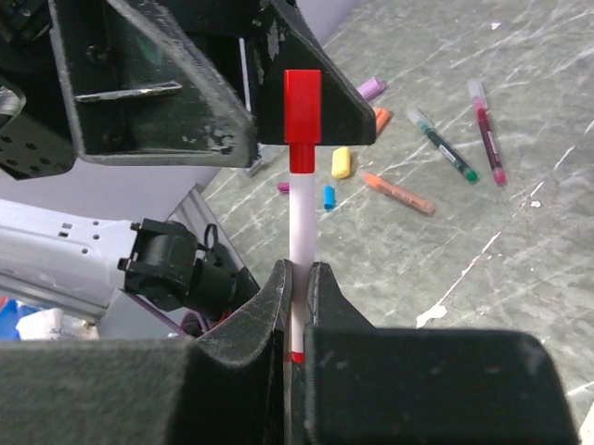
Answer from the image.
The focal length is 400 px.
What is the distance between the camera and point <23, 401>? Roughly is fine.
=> It's about 32 millimeters away.
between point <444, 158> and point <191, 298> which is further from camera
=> Point <191, 298> is farther.
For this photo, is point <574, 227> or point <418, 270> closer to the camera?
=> Closer: point <574, 227>
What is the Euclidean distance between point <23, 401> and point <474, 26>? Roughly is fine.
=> About 579 millimeters.
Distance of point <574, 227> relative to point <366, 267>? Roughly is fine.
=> About 194 millimeters.
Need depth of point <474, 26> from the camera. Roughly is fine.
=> Point <474, 26> sits about 488 millimeters away.
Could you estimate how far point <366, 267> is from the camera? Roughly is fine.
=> 423 millimeters, roughly.
